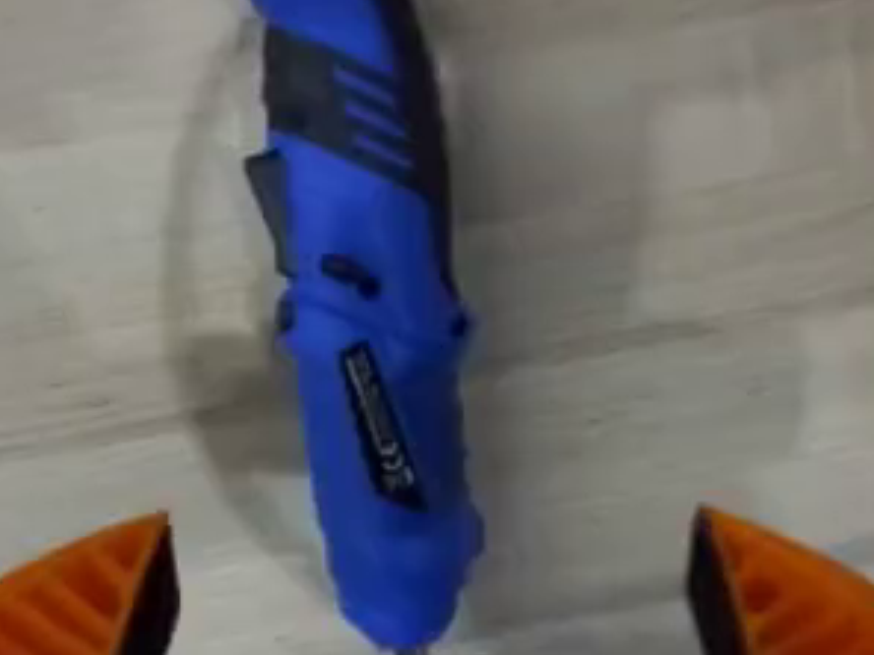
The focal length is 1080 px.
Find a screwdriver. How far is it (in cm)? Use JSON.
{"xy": [349, 175], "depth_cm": 28.6}
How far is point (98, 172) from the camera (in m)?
0.319
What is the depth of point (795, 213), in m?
0.331
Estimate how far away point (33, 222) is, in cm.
32.2
